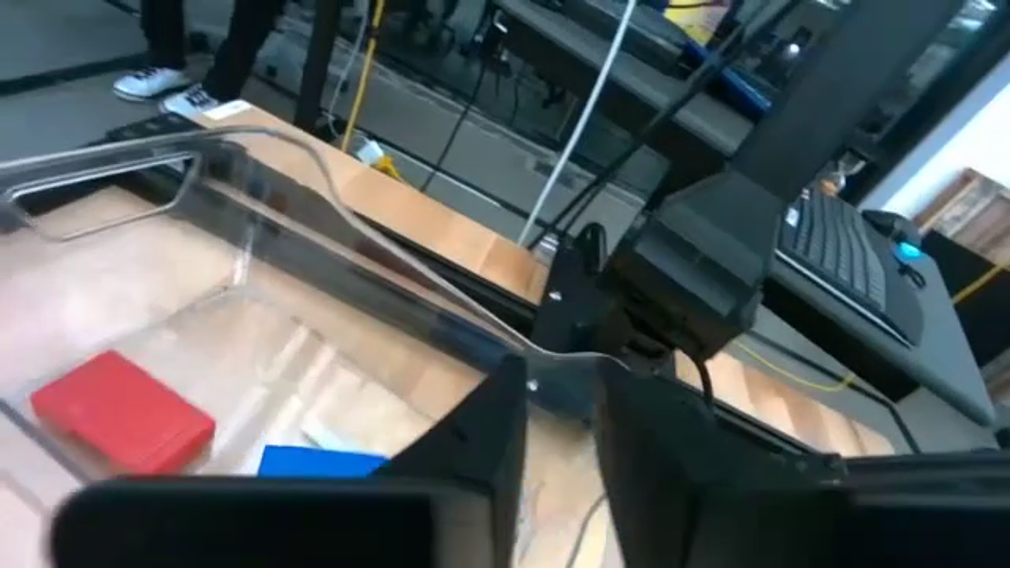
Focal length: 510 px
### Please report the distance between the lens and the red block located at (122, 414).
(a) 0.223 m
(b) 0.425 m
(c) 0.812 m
a

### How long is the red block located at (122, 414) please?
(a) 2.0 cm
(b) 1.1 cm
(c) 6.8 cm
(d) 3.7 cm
c

